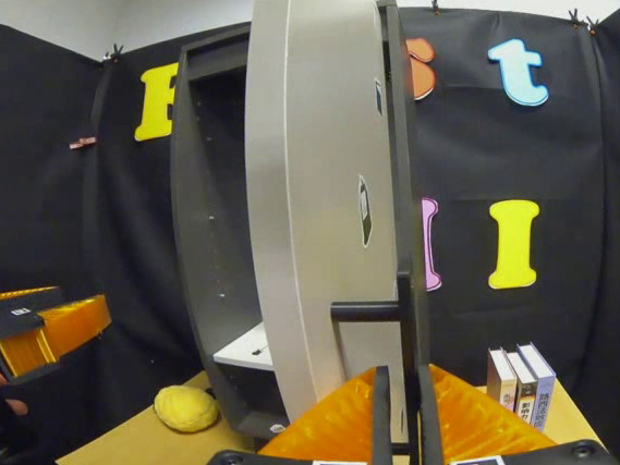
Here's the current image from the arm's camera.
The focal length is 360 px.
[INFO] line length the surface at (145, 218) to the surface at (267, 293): 90.3 cm
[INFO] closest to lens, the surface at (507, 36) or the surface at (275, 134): The surface at (275, 134)
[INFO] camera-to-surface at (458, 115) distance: 100.0 cm
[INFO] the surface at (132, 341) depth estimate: 86.6 cm
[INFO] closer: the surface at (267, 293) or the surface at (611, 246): The surface at (267, 293)
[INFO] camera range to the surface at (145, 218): 88.9 cm
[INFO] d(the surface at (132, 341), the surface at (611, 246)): 154.6 cm
